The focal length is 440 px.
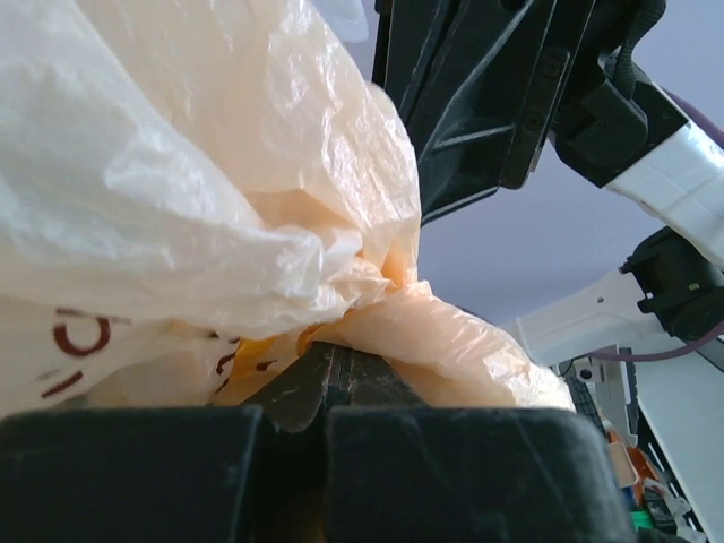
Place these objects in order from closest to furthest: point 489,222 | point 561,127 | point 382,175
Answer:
1. point 382,175
2. point 561,127
3. point 489,222

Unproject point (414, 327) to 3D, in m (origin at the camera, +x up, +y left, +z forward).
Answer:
(-0.012, -0.011, 0.103)

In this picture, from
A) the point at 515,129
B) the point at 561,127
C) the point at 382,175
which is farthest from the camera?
the point at 561,127

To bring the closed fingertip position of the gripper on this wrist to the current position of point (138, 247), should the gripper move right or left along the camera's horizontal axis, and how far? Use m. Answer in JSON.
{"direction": "left", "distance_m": 0.030}

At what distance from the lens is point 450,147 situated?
14.3 centimetres

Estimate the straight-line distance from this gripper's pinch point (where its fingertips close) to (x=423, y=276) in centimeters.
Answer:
67.7

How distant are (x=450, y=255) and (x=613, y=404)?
43.1cm

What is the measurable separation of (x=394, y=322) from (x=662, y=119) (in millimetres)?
233

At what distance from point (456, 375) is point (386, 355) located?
17 millimetres

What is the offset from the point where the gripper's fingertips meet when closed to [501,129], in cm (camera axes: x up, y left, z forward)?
(6.9, -5.5, 0.8)

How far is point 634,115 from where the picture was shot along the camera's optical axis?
223 millimetres

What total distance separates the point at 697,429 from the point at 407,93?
317.1 centimetres

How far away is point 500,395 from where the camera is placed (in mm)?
99

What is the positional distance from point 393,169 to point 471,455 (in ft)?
0.268

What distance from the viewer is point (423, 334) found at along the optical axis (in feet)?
0.336

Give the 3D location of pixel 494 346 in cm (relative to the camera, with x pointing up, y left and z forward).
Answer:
(-1.7, -3.2, 10.8)

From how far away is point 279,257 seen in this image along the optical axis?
0.080m

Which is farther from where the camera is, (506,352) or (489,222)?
(489,222)

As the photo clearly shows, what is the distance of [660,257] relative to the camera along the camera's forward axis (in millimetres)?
405

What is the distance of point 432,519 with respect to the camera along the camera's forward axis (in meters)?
0.030

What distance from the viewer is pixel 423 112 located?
12.0 centimetres

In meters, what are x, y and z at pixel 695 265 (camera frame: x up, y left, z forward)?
(0.011, -0.288, 0.382)

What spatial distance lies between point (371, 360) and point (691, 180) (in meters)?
0.290

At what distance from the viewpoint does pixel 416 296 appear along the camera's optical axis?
0.359 ft

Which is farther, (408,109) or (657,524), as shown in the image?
(657,524)

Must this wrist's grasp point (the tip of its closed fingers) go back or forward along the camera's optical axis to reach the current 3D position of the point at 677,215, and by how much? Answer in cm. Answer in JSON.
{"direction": "forward", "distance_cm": 15.9}

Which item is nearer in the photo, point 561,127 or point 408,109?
point 408,109
